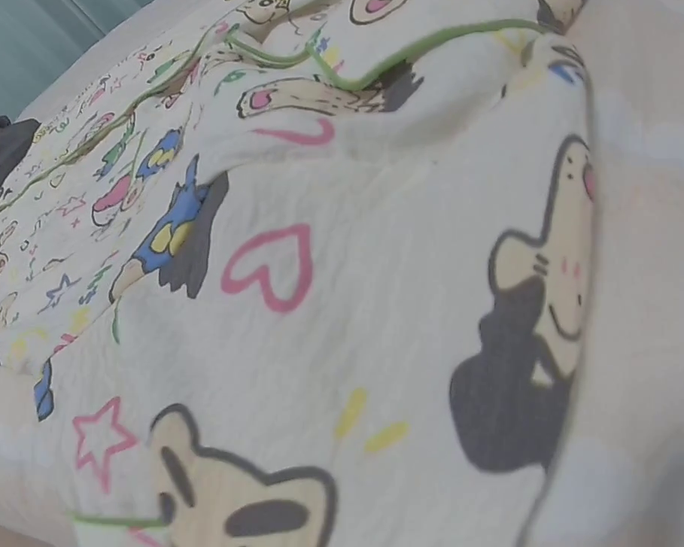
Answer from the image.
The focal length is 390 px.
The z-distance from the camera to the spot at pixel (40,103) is 97.3 cm.
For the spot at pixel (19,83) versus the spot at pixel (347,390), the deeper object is the spot at pixel (19,83).
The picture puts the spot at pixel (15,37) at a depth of 128.6 cm.
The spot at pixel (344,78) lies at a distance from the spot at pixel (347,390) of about 10.4 cm.
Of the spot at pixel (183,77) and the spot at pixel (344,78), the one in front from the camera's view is the spot at pixel (344,78).
